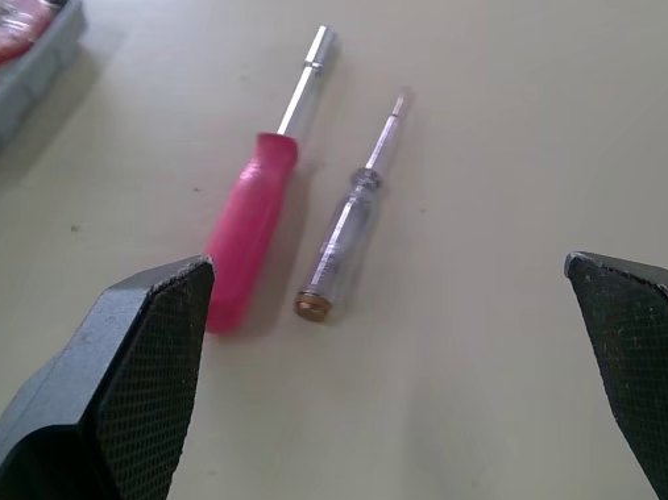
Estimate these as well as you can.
[INFO] pixel (287, 304) camera distance: 18.5 cm
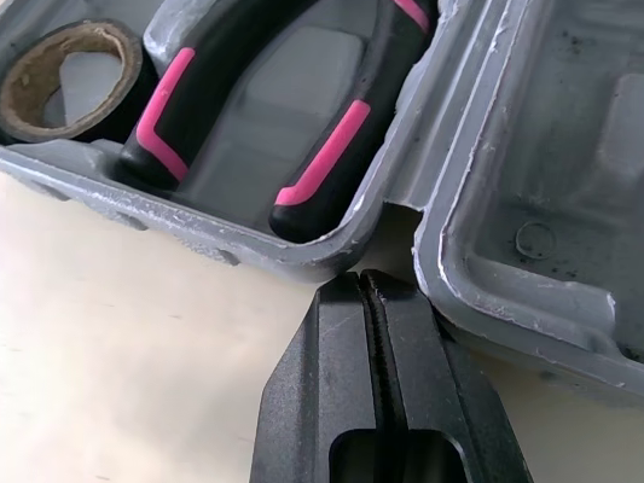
[INFO] pixel (4, 411) camera distance: 10.5 cm
